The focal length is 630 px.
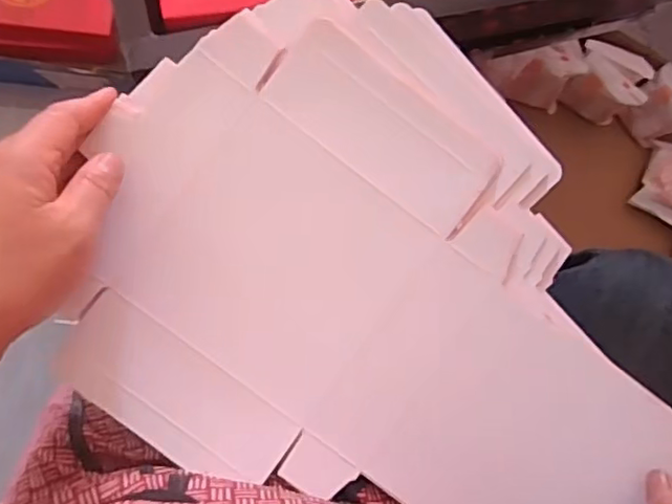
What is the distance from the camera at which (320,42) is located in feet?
1.089

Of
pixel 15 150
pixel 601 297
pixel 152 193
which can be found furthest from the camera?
pixel 601 297

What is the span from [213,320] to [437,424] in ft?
0.447

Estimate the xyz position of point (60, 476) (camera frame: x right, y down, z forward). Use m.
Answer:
(-0.156, 0.127, 0.357)

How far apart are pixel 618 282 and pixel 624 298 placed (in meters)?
0.011

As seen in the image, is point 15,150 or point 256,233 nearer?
point 15,150

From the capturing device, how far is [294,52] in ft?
1.083

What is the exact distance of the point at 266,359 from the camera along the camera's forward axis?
0.343 metres

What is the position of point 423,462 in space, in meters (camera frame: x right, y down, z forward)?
(0.048, 0.116, 0.346)

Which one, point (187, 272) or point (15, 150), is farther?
point (187, 272)

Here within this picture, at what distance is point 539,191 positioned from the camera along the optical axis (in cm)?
35.2

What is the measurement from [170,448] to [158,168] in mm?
149

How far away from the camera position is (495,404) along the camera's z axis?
1.152ft

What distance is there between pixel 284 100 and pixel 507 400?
0.680 feet

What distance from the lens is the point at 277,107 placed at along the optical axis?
333 millimetres

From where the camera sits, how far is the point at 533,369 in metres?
0.350

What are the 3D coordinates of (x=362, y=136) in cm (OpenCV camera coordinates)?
(1.4, -6.3, 34.0)

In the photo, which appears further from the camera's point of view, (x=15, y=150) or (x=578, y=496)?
(x=578, y=496)

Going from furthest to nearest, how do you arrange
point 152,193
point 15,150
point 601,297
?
point 601,297 → point 152,193 → point 15,150

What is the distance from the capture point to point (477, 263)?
0.342 meters

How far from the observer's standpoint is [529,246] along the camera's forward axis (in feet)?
1.138

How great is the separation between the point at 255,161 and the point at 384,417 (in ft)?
0.511

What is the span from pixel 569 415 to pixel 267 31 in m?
0.266
